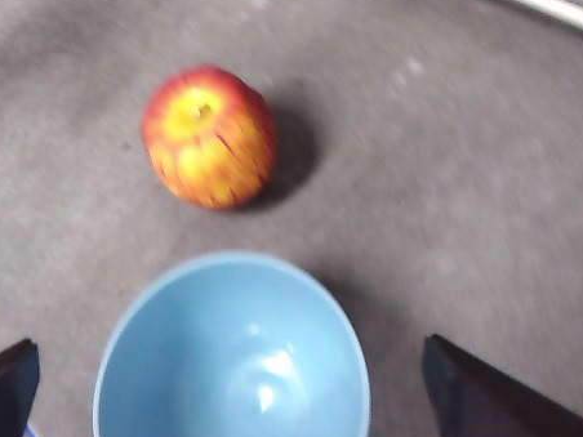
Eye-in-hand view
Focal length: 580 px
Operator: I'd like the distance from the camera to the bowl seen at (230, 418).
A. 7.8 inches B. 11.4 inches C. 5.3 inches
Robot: B. 11.4 inches
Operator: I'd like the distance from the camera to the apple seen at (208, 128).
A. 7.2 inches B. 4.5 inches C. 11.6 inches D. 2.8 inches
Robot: C. 11.6 inches
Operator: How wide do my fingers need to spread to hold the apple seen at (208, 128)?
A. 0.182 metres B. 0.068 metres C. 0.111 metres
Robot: B. 0.068 metres
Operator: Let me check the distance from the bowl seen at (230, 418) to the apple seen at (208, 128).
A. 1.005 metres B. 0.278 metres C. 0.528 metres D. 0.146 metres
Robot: D. 0.146 metres
